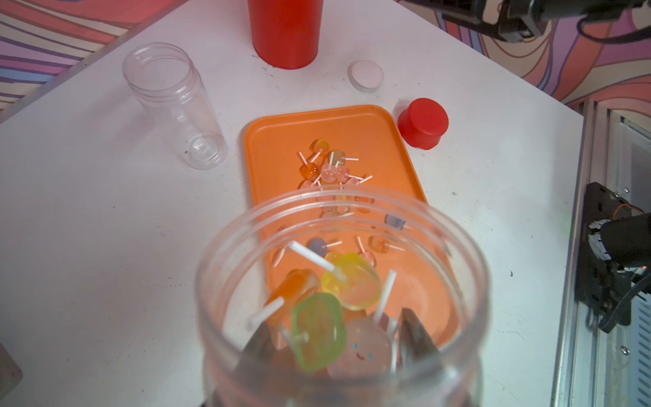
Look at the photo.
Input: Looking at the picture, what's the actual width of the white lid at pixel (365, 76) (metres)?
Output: 0.060 metres
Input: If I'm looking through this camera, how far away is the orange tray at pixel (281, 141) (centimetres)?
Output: 31.3 centimetres
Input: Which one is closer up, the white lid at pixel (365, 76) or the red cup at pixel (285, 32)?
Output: the red cup
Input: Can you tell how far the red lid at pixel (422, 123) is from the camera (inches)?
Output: 13.0 inches
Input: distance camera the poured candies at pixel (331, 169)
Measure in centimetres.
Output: 29.8 centimetres
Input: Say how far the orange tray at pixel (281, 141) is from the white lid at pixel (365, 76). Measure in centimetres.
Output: 18.3 centimetres
